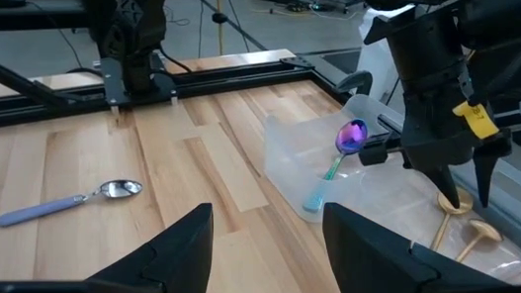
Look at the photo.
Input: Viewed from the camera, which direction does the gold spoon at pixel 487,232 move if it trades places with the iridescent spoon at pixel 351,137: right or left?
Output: left
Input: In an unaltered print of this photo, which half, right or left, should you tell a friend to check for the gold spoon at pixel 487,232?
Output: right
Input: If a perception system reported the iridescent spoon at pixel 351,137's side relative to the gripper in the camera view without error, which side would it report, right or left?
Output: right
